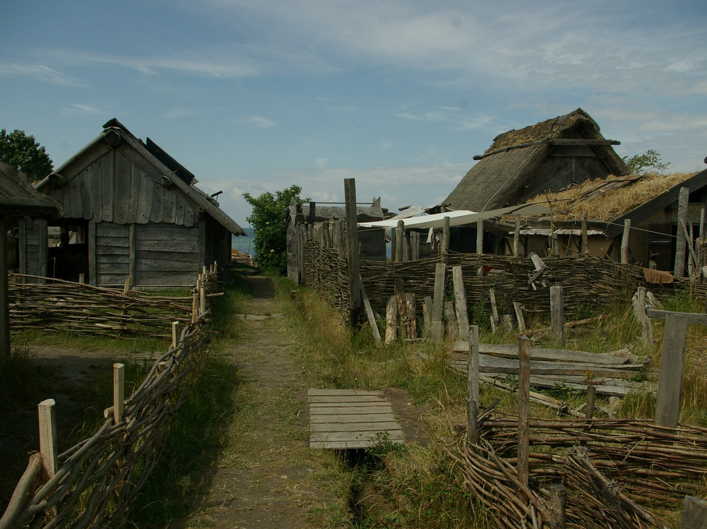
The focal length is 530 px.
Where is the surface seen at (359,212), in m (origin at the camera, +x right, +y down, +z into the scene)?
(0.22, -1.90, 19.64)

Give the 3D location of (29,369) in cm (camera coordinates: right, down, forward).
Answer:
(-363, 118, 597)

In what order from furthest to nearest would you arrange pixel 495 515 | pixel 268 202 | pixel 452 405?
pixel 268 202 → pixel 452 405 → pixel 495 515

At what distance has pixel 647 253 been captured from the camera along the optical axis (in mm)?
10698

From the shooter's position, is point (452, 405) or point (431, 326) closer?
point (452, 405)

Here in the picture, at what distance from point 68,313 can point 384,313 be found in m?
4.96

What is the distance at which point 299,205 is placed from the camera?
19.3 m

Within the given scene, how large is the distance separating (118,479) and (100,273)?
34.1 ft

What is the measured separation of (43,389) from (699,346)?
773cm

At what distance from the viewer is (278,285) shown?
1780 cm

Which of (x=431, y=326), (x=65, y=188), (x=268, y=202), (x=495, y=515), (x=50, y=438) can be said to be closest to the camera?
(x=50, y=438)

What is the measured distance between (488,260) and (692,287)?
12.0 ft

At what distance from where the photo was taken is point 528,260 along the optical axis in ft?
29.3

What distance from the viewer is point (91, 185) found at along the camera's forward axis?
12.4 meters

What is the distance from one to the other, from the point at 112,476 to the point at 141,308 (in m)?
5.56

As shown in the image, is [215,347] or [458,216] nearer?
[215,347]

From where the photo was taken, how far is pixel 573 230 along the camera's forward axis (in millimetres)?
10678

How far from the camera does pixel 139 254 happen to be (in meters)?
12.7

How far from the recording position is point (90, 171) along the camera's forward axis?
12.4 metres

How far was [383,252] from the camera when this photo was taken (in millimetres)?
17425

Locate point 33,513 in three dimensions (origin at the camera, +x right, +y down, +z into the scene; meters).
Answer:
(-1.38, 1.07, 2.30)

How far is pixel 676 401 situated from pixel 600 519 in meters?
0.99

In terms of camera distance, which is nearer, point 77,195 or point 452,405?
point 452,405
